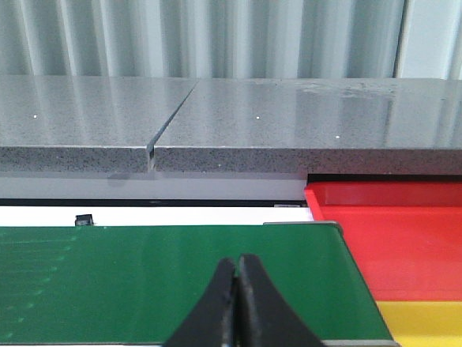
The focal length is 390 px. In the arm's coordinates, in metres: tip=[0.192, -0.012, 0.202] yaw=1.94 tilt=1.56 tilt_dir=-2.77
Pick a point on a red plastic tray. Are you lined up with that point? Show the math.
Red plastic tray: pixel (417, 236)
Where the gripper would land if lowered straight down: below the image
Offset right in the image ≈ 0.222 m
Offset up in the image ≈ 0.340 m
Image right, in the arm's axes = (cos(yaw), sin(yaw)) = (cos(1.94), sin(1.94)) = (-0.361, 0.933)
Image up, in the arm's axes = (-sin(yaw), cos(yaw)) = (-0.933, -0.361)
Move = offset right * image right + offset up * image up = 0.222 * (-0.361, 0.933) + 0.340 * (-0.933, -0.361) = (-0.397, 0.084) m
Goal = tip + move = (0.192, -0.012) + (-0.397, 0.084) = (-0.205, 0.072) m
Length of the move = sqrt((-0.397)^2 + 0.084^2) = 0.406 m
Lined up (within 0.02 m)? 0.406 >= 0.02, so no
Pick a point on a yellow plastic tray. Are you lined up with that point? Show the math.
Yellow plastic tray: pixel (444, 336)
Where the gripper would land if lowered straight down: below the image
Offset right in the image ≈ 0.174 m
Offset up in the image ≈ 0.172 m
Image right, in the arm's axes = (cos(yaw), sin(yaw)) = (cos(1.94), sin(1.94)) = (-0.361, 0.933)
Image up, in the arm's axes = (-sin(yaw), cos(yaw)) = (-0.933, -0.361)
Move = offset right * image right + offset up * image up = 0.174 * (-0.361, 0.933) + 0.172 * (-0.933, -0.361) = (-0.223, 0.100) m
Goal = tip + move = (0.192, -0.012) + (-0.223, 0.100) = (-0.031, 0.088) m
Length of the move = sqrt((-0.223)^2 + 0.100^2) = 0.244 m
Lined up (within 0.02 m)? 0.244 >= 0.02, so no
